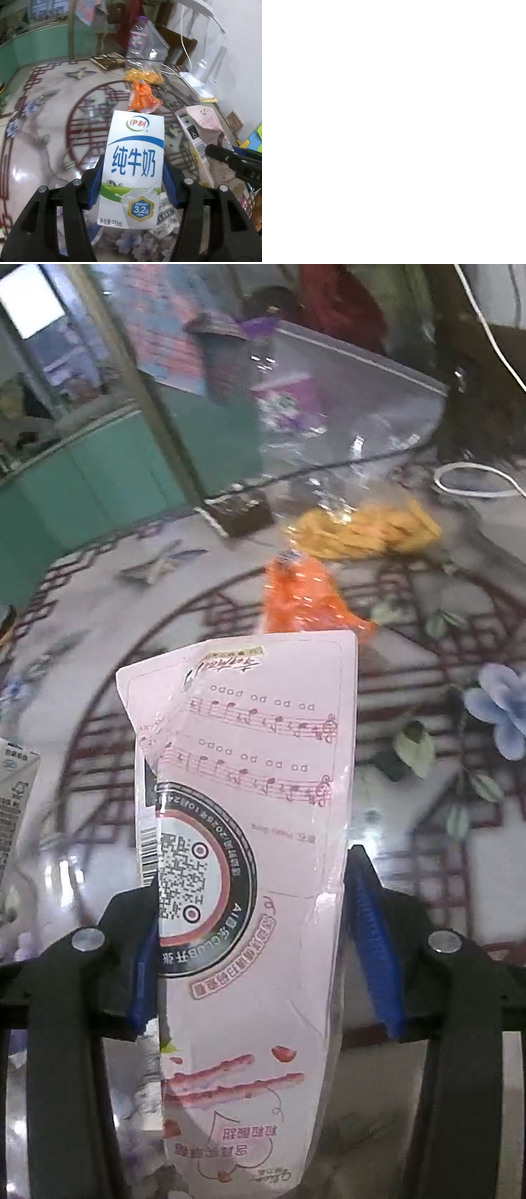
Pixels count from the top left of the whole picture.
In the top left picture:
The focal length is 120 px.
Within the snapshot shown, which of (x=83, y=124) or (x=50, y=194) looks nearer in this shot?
(x=50, y=194)

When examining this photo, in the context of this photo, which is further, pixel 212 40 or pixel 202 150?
pixel 212 40

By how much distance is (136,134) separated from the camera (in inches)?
4.35

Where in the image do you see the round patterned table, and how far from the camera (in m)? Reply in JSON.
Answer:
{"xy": [50, 153], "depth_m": 0.248}

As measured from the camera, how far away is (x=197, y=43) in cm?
52.5

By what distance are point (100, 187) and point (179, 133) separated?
12.41 inches

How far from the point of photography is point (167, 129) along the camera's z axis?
0.354 meters

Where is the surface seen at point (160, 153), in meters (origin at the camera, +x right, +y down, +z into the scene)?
(0.026, 0.020, 0.106)

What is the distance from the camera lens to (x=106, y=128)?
1.042 ft

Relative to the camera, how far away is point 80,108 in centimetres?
33.7

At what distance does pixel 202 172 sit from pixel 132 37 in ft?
1.528

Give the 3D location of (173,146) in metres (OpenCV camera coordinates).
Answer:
(0.117, 0.042, 0.326)

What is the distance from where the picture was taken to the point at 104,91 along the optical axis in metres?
0.395

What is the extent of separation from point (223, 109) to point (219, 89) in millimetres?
105

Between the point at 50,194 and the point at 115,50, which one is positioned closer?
the point at 50,194

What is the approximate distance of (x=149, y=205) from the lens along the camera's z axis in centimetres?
9.0

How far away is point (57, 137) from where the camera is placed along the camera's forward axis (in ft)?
0.899

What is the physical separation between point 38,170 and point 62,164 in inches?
2.59
